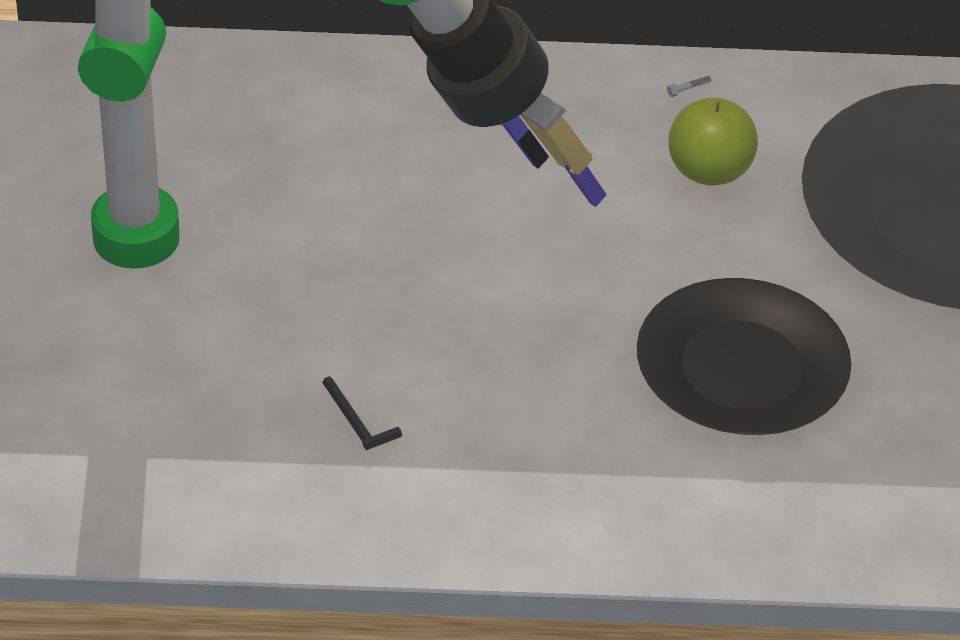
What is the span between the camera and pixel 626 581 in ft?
6.44

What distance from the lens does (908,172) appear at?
7.421 ft

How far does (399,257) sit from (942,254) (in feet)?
1.42

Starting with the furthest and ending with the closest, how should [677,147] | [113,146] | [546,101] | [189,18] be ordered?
[189,18], [677,147], [113,146], [546,101]

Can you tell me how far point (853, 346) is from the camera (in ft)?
6.99

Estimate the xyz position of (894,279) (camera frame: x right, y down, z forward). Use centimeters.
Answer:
(32.4, -3.2, 215.7)

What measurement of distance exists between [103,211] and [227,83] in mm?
213

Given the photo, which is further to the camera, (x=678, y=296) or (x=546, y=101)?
(x=678, y=296)

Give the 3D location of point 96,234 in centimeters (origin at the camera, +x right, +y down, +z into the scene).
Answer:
(-29.8, -6.7, 214.8)

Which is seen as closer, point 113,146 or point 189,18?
point 113,146

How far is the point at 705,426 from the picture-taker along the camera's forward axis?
2.05m

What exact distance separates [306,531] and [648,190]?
44.9 cm

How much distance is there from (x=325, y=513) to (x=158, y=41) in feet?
1.21

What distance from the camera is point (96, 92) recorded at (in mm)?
2033

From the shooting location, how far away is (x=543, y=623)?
9.067 ft

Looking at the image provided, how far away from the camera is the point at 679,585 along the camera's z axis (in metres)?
1.96

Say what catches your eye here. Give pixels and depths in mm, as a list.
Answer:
- bolt (687, 85): 2322 mm

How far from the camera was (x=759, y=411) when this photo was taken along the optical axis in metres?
2.07
